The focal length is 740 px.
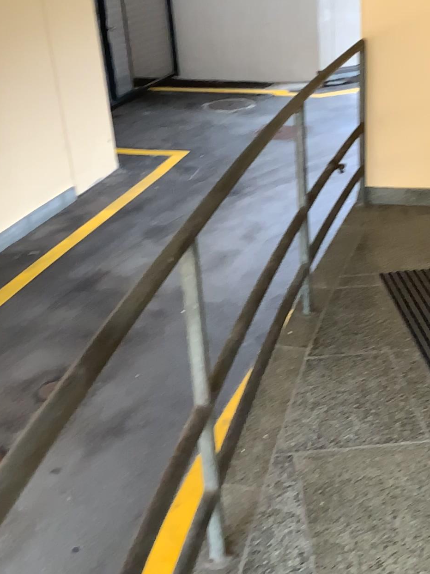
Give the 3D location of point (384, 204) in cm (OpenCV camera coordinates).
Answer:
(97, -47, 417)

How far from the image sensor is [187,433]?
1766 mm

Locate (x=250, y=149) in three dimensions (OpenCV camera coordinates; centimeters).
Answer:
(10, -39, 206)

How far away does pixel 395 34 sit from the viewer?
381cm

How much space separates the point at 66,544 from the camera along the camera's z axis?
3.33 meters

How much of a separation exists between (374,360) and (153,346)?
2.27m

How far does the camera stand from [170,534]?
1717 millimetres

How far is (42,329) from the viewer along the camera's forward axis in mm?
4977

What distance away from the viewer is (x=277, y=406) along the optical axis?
8.43 feet

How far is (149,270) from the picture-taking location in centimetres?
137

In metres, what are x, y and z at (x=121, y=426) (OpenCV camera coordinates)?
(-0.49, 0.74, 4.02)

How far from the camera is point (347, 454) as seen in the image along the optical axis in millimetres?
2307

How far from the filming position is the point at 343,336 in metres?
2.93

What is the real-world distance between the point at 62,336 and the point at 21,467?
13.3 feet

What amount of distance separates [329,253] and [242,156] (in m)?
1.71
